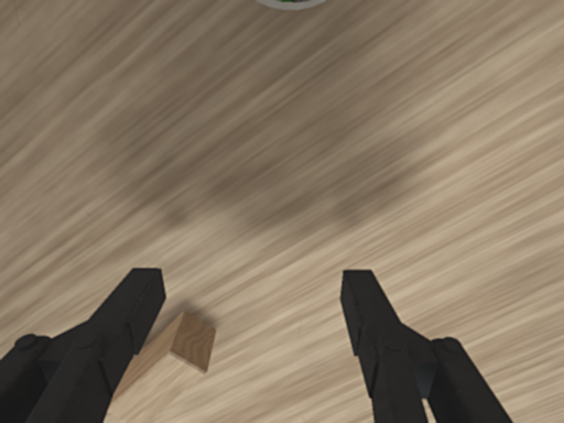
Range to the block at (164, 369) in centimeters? 14.7
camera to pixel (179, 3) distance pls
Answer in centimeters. 11.1
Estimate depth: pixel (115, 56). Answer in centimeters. 11.7
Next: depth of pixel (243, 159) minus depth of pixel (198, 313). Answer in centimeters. -3.5
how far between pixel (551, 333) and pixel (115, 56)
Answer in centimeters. 26.1
